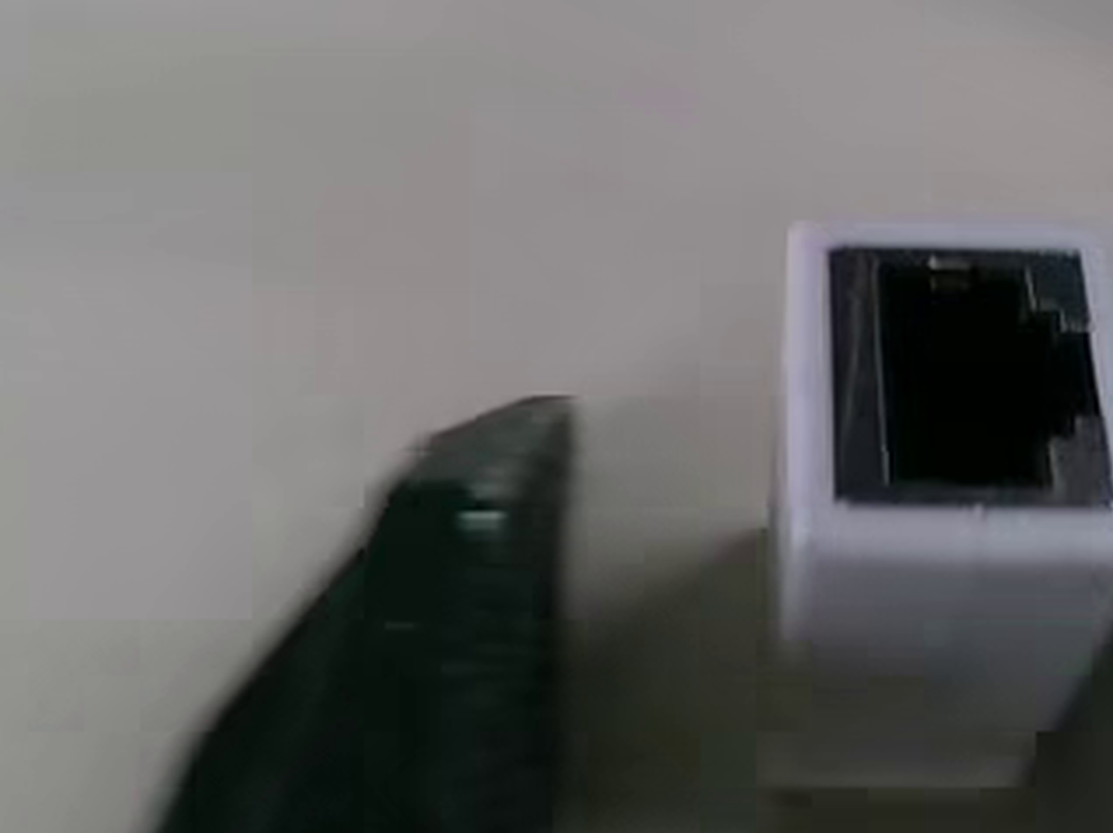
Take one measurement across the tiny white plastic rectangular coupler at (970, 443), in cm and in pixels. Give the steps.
Physical size ≈ 3.5 cm
Endpoints: (957, 788), (979, 228)
Apparent size = √((979 − 957)² + (788 − 228)²) = 560 px
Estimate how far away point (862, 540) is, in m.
0.072
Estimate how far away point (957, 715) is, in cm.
8.3
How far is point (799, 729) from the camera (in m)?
0.084
